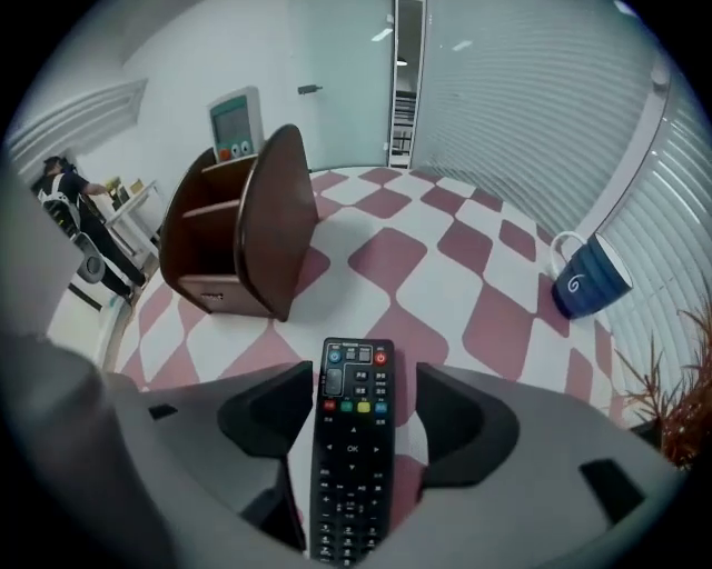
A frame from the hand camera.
> What's the camera's distance to the container @ (240, 228) in cm? Return JSON.
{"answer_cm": 8.3}
> Quick one: the surface at (514, 316) or the surface at (350, 409), which is farther out from the camera? Return JSON.
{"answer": "surface at (514, 316)"}
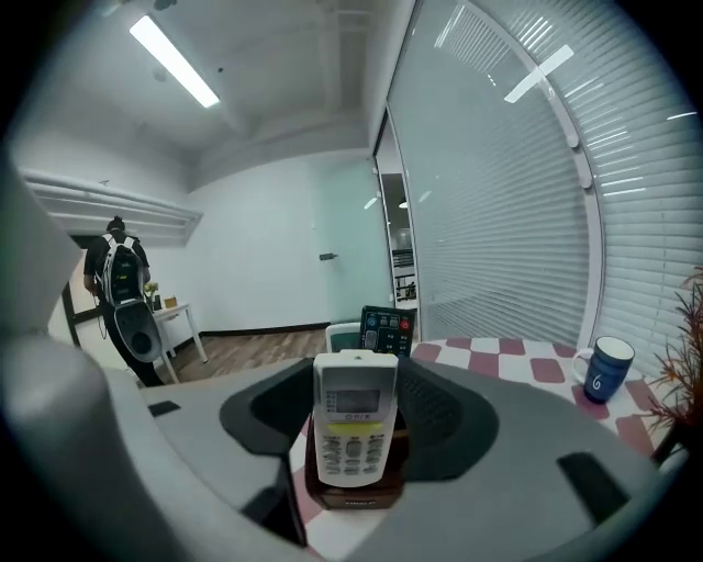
> What's the camera's distance to the surface at (277, 302) in cm? Return JSON.
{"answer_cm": 221.8}
> Quick one: the surface at (222, 172) or the black remote @ (388, 329), which is farther out from the camera? Return JSON.
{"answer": "surface at (222, 172)"}
